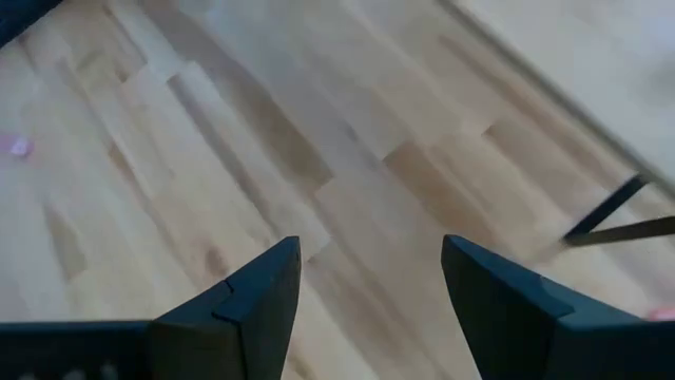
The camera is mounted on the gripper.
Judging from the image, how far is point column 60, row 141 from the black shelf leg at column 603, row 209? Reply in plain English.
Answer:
My estimate is 0.593 metres.
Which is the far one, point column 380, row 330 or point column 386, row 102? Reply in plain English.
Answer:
Point column 386, row 102 lies farther out.
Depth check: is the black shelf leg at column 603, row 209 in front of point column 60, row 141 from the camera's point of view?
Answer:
Yes
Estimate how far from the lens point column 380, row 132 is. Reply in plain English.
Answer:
Somewhere near 0.353 metres.
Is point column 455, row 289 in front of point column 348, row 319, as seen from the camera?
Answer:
Yes
